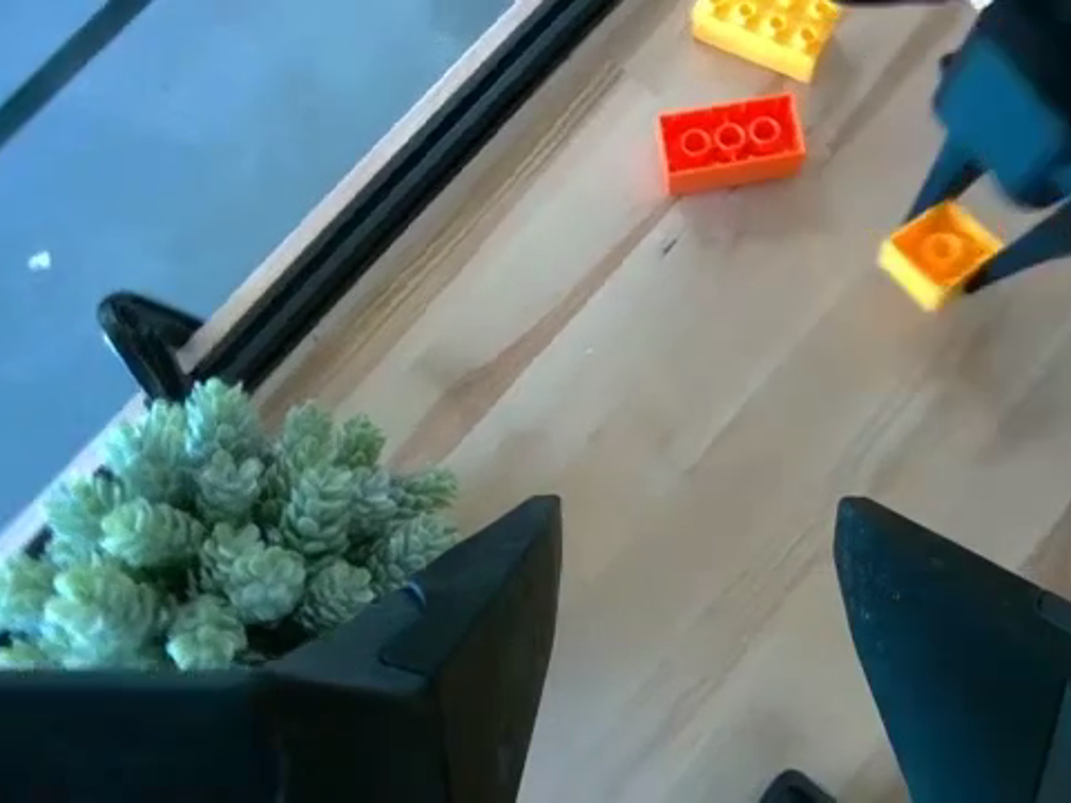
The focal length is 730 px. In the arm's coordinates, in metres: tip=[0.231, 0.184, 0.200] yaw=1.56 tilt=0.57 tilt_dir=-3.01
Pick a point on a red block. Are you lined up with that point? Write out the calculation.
Red block: pixel (732, 141)
Going straight down, the gripper lands at: (713, 557)
Error right in the picture ≈ 0.012 m
Error up in the picture ≈ 0.191 m
Picture right, in the arm's axes = (cos(yaw), sin(yaw)) = (cos(1.56), sin(1.56)) = (0.011, 1.000)
Picture up, in the arm's axes = (-sin(yaw), cos(yaw)) = (-1.000, 0.011)
Move = error right * picture right + error up * picture up = 0.012 * (0.011, 1.000) + 0.191 * (-1.000, 0.011) = (-0.191, 0.014) m
New position = tip + move = (0.231, 0.184) + (-0.191, 0.014) = (0.040, 0.198) m
Length of the move = sqrt((-0.191)^2 + 0.014^2) = 0.192 m
Lined up (within 0.02 m)? 0.192 >= 0.02, so no
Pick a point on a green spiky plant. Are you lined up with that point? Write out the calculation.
Green spiky plant: pixel (219, 525)
Going straight down, the gripper lands at: (713, 557)
Error right in the picture ≈ -0.146 m
Error up in the picture ≈ 0.007 m
Picture right, in the arm's axes = (cos(yaw), sin(yaw)) = (cos(1.56), sin(1.56)) = (0.011, 1.000)
Picture up, in the arm's axes = (-sin(yaw), cos(yaw)) = (-1.000, 0.011)
Move = error right * picture right + error up * picture up = -0.146 * (0.011, 1.000) + 0.007 * (-1.000, 0.011) = (-0.009, -0.146) m
New position = tip + move = (0.231, 0.184) + (-0.009, -0.146) = (0.222, 0.038) m
Length of the move = sqrt((-0.009)^2 + (-0.146)^2) = 0.146 m
Lined up (within 0.02 m)? 0.146 >= 0.02, so no
